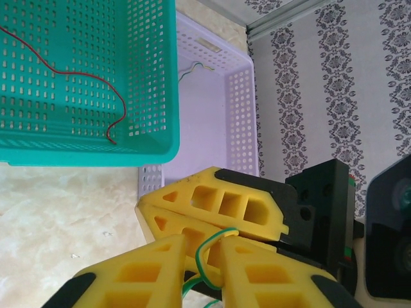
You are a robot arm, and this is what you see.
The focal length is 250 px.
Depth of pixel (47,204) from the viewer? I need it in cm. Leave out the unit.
33.2
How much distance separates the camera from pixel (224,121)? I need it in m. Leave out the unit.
0.609
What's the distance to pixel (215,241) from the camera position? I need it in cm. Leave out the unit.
10.1
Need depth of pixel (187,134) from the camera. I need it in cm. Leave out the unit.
52.2
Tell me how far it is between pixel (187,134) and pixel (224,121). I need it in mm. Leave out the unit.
127
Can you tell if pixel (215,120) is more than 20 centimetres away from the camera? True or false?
true
